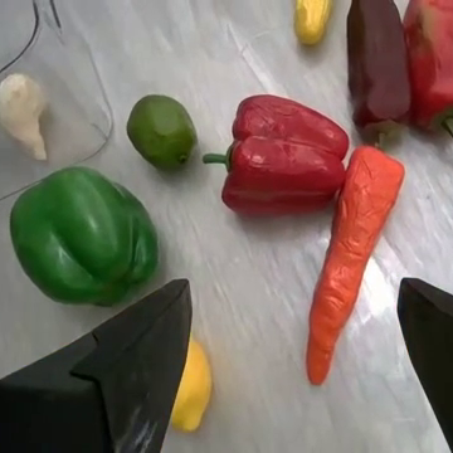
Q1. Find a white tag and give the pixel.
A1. The camera can't see the white tag from here.

